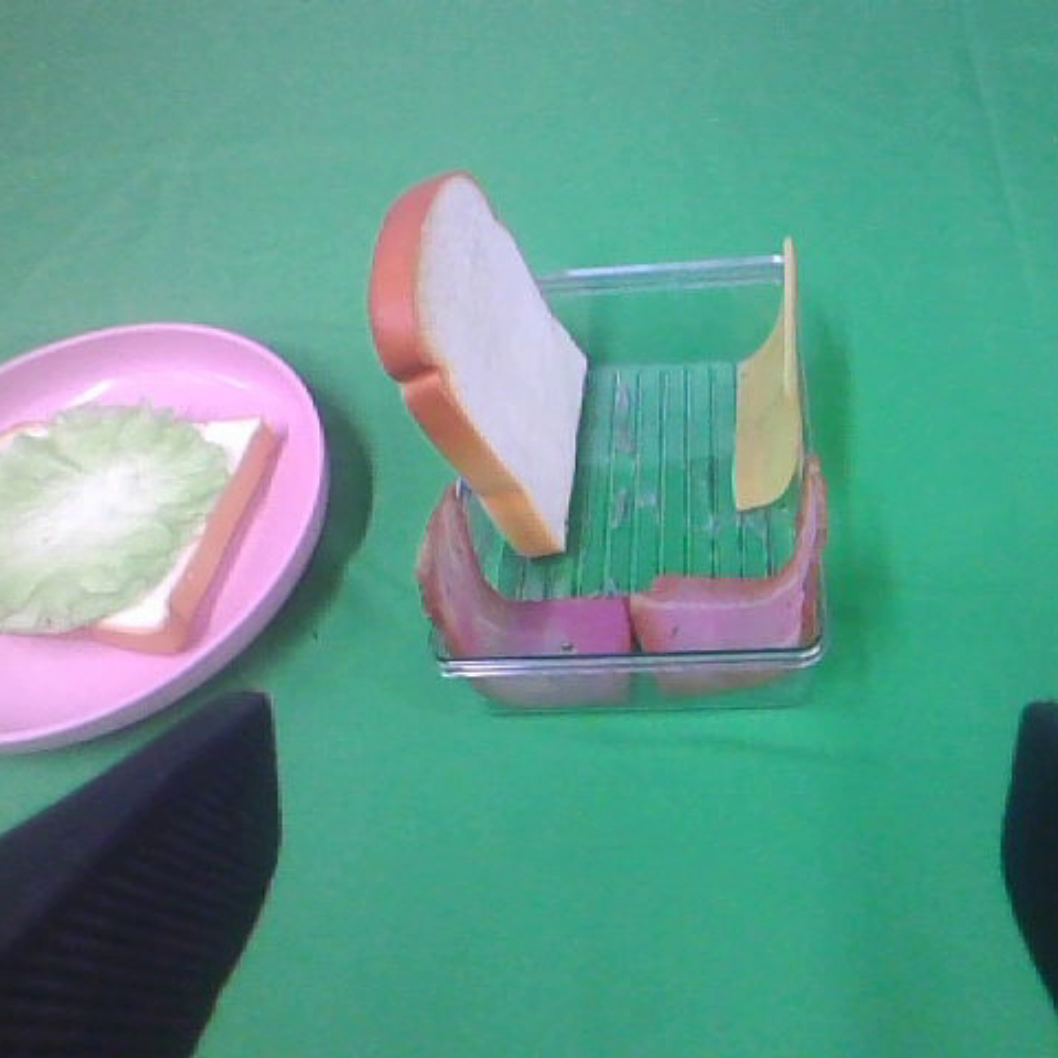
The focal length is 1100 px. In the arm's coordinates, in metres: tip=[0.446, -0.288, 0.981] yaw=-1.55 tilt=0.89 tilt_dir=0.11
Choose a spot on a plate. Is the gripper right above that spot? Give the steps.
Plate: at (18, 693)
Where the gripper would land: (712, 1008)
Offset right in the image ≈ -0.262 m
Offset up in the image ≈ 0.114 m
Image right, in the arm's axes = (cos(yaw), sin(yaw)) = (cos(-1.55), sin(-1.55)) = (0.021, -1.000)
Image up, in the arm's axes = (-sin(yaw), cos(yaw)) = (1.000, 0.021)
Move = offset right · image right + offset up · image up = -0.262 · (0.021, -1.000) + 0.114 · (1.000, 0.021) = (0.108, 0.264) m
New position = tip + move = (0.446, -0.288) + (0.108, 0.264) = (0.554, -0.024) m
Distance to move = √(0.108² + 0.264²) = 0.285 m
Lined up (within 0.02 m)? 0.285 ≥ 0.02, so no
